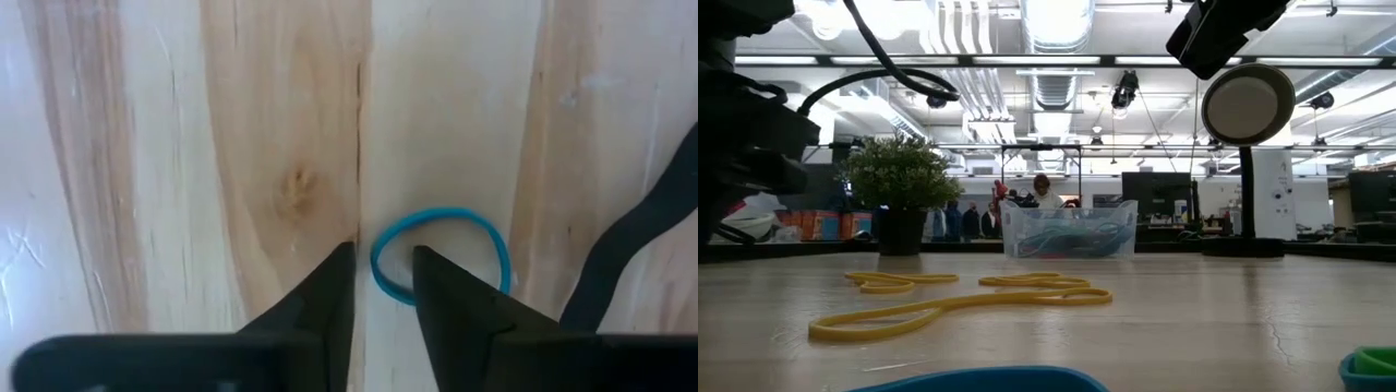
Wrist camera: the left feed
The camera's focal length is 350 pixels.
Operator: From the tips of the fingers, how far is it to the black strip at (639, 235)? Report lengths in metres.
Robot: 0.066 m
